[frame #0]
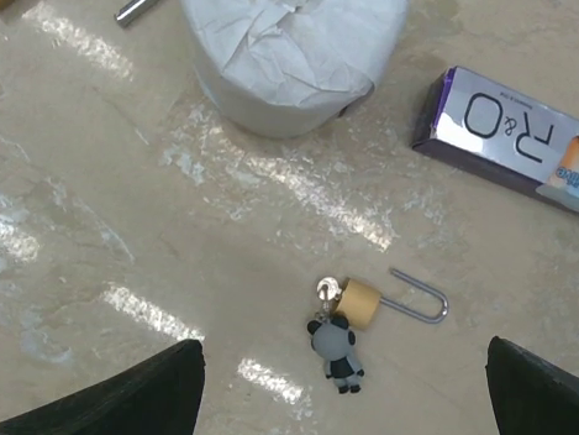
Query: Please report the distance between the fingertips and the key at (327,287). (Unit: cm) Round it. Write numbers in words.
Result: Nineteen centimetres.
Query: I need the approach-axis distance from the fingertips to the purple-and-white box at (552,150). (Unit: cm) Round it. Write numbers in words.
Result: Nineteen centimetres.
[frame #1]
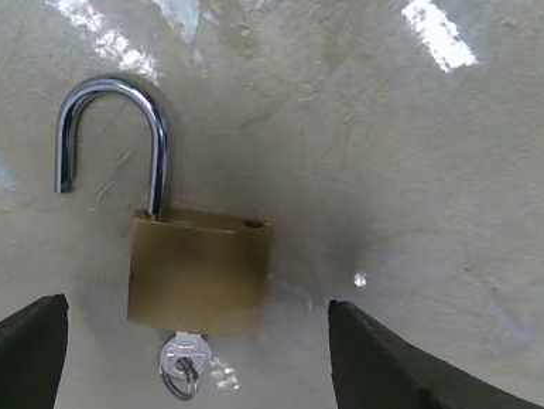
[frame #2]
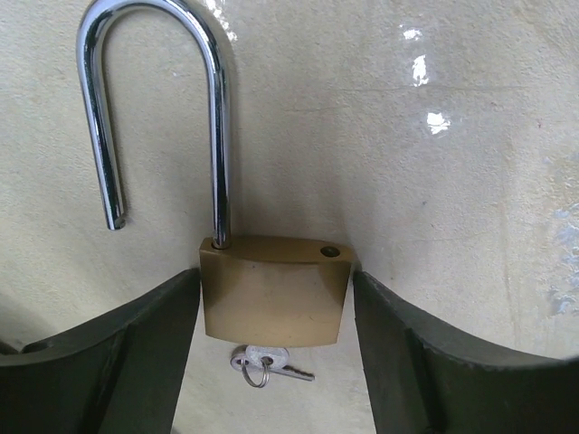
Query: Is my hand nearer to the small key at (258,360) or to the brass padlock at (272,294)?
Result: The brass padlock.
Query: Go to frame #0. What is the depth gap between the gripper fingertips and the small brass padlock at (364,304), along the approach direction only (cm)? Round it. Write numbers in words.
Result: Twelve centimetres.
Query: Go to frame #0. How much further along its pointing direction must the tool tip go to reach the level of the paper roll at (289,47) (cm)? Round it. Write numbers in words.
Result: Twelve centimetres.
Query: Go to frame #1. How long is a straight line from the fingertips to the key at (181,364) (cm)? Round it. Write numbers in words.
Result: Three centimetres.
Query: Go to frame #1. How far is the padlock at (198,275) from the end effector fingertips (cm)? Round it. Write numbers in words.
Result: One centimetre.
